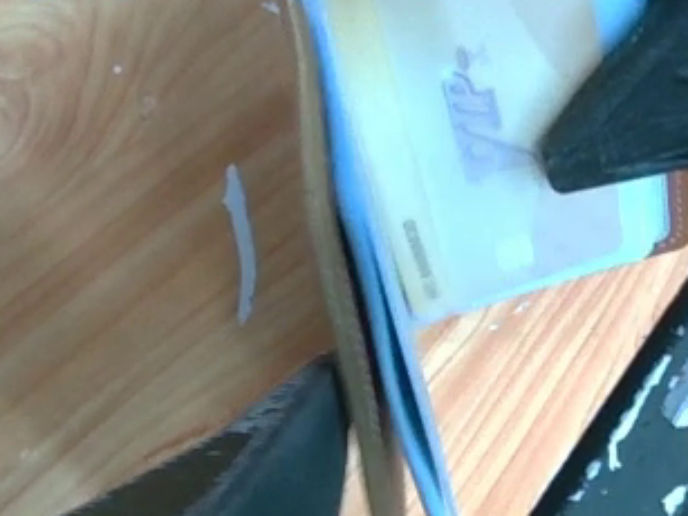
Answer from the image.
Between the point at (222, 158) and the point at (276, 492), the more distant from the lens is the point at (222, 158).
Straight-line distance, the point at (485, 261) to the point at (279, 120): 57 mm.
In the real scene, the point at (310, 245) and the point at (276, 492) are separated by 128 mm, point to point.
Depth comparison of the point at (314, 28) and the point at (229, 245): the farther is the point at (229, 245).
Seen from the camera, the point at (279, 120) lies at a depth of 226 mm.
